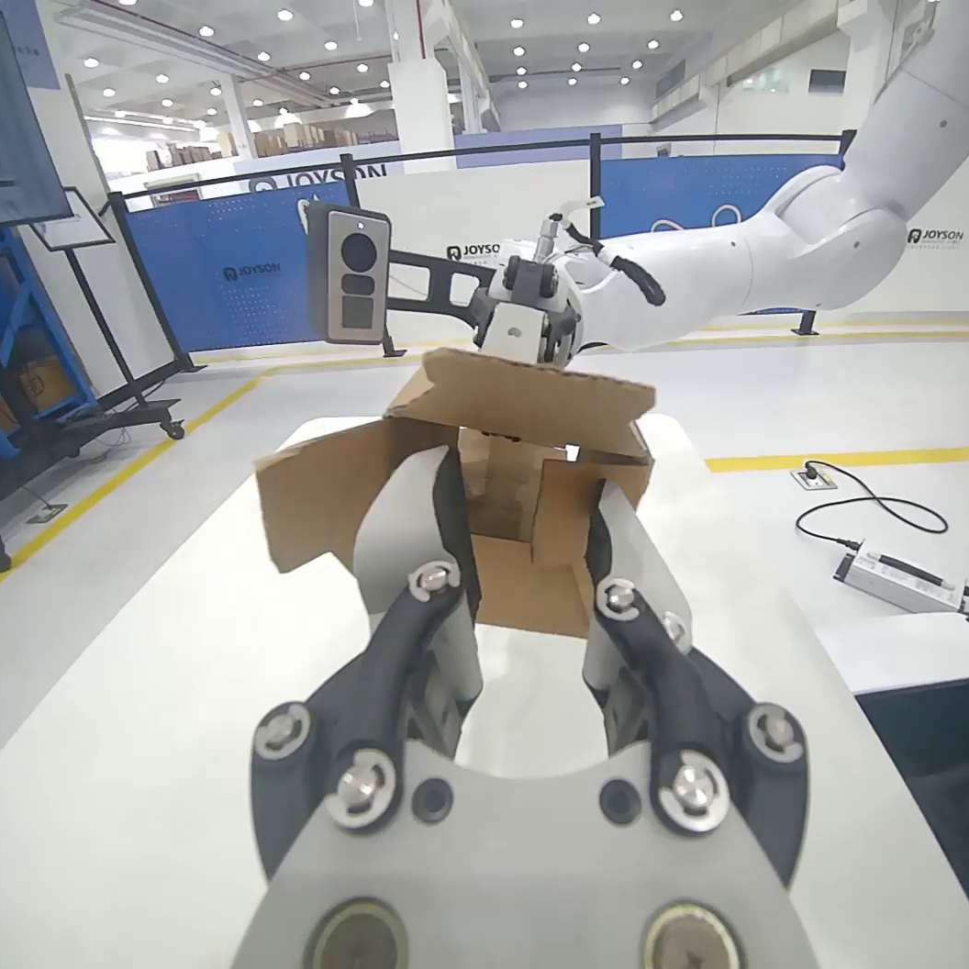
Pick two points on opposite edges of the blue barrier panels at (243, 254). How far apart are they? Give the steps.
Physical size ≈ 92.2 cm
Edges: (235, 196), (257, 345)
Apparent size = sqrt((257 - 235)^2 + (345 - 196)^2) = 151 px
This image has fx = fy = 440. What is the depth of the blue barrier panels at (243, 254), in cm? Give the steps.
Depth = focal length * physical size / apparent size = 440 * 92.2 / 151 = 268.7 cm
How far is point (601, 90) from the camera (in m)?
5.326
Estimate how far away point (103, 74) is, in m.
2.935
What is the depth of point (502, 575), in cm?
15.3
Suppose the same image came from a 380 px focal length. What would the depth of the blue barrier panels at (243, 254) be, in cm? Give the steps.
Depth = focal length * physical size / apparent size = 380 * 92.2 / 151 = 232.0 cm
